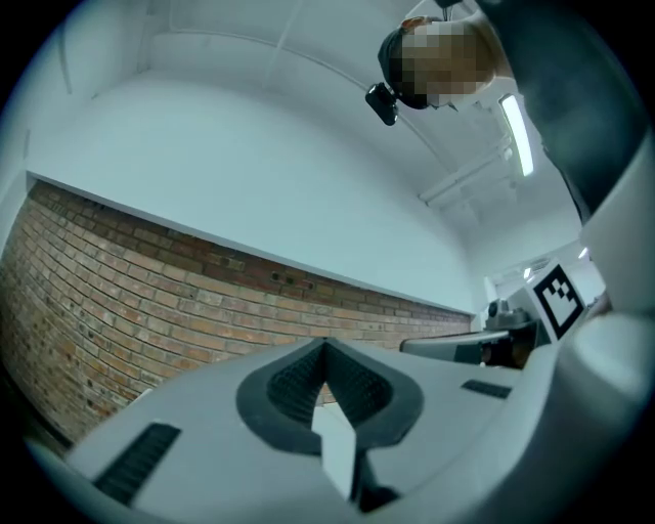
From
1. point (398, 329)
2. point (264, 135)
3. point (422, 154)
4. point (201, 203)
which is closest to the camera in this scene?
point (201, 203)

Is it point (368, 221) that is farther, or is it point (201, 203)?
point (368, 221)

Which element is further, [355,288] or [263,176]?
[355,288]

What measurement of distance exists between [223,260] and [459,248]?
3.091 meters

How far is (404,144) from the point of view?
1479 mm

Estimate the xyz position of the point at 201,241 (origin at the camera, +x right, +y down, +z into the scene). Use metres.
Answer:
(-0.583, -0.096, 0.600)

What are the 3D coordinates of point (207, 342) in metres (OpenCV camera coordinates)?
(-0.488, 0.332, 0.497)

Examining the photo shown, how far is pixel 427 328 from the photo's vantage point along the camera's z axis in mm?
1234

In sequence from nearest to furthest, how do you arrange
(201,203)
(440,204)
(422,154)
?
(201,203) < (422,154) < (440,204)

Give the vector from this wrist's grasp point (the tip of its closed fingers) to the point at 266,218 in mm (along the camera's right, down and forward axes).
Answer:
(-274, -246, 537)

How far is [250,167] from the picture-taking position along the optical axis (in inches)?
26.75

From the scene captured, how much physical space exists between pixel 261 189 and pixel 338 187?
1.656 feet

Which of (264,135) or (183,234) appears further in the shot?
(264,135)

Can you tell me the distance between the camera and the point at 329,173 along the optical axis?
96.4 centimetres

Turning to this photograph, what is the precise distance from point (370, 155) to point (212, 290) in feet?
5.961

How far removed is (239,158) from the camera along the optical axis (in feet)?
2.179

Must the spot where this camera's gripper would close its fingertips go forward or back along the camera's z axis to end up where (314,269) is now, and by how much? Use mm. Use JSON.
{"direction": "forward", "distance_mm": 615}

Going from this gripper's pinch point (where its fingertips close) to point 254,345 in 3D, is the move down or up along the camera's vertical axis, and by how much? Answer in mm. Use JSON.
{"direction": "down", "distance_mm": 312}

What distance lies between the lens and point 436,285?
1261mm

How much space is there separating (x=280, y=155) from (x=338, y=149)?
0.580 metres

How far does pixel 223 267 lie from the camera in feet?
2.048

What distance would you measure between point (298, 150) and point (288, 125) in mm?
329

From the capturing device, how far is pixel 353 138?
1.378m

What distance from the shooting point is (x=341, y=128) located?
1.331m

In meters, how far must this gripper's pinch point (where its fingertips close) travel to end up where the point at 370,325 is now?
0.933

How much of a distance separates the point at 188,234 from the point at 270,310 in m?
0.532

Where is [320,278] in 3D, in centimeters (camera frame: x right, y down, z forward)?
(-3.1, 9.7, 85.5)
